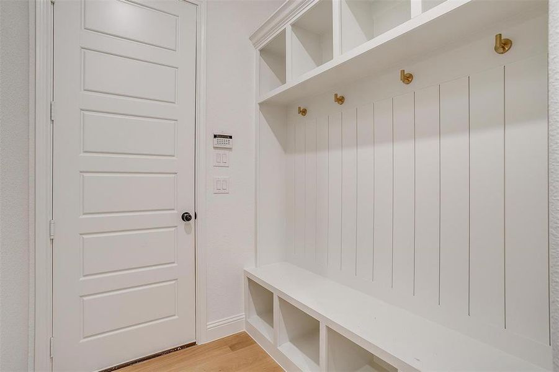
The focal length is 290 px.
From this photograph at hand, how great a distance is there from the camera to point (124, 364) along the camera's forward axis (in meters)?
1.81

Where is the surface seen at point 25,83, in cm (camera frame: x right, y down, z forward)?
(-133, -54, 150)

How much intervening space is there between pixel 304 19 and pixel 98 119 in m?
1.42

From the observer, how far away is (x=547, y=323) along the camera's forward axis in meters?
1.05

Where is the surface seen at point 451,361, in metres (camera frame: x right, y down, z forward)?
(0.66, 0.68, 1.10)

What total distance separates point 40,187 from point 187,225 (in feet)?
2.76

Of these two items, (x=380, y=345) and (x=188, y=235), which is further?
(x=188, y=235)

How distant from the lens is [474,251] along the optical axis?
1.25 metres

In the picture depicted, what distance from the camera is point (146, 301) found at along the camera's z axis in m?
1.88

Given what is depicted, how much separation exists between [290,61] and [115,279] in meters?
1.78

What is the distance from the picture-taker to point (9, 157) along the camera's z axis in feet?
4.42

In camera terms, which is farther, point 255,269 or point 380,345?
point 255,269

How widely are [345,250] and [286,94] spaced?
1162 mm

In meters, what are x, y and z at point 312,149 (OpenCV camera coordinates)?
(0.25, -0.28, 2.14)

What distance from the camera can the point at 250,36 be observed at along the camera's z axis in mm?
2248

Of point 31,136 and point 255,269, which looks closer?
point 31,136

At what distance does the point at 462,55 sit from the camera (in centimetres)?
128

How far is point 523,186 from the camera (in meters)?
1.11

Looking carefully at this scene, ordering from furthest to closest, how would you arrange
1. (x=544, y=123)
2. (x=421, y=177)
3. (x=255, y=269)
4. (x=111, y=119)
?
(x=255, y=269)
(x=111, y=119)
(x=421, y=177)
(x=544, y=123)

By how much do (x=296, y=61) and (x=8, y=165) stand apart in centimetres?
167

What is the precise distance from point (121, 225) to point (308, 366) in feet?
4.61

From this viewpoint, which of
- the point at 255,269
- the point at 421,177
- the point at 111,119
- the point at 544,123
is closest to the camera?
the point at 544,123

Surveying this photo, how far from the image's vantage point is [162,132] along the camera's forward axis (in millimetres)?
1904
